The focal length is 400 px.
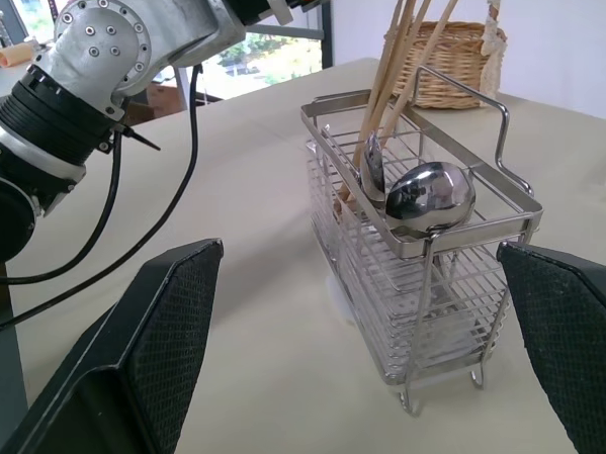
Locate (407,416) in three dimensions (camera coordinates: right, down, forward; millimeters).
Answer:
(67, 123, 258)

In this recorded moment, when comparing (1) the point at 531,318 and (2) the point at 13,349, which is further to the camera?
(2) the point at 13,349

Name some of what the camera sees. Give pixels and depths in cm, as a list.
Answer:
- metal spoon (429, 196): 18.1 cm

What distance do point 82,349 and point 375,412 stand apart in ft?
0.790

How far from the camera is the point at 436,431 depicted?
24.7 cm

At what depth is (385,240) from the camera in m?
0.200

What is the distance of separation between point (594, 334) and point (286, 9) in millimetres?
235

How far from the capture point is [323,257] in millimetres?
390

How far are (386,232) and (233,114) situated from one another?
573 mm

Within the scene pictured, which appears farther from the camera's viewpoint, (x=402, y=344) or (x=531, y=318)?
(x=402, y=344)

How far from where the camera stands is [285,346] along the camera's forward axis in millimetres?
308

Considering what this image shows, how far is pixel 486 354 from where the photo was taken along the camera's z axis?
0.872 feet

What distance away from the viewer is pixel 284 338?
314mm

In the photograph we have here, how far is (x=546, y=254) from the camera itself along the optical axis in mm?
84

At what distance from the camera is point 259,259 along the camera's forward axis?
394mm

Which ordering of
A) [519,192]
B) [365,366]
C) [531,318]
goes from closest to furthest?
1. [531,318]
2. [519,192]
3. [365,366]

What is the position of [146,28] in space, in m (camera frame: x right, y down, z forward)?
(-0.091, -0.116, 0.230)

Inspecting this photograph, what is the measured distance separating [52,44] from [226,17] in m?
0.103
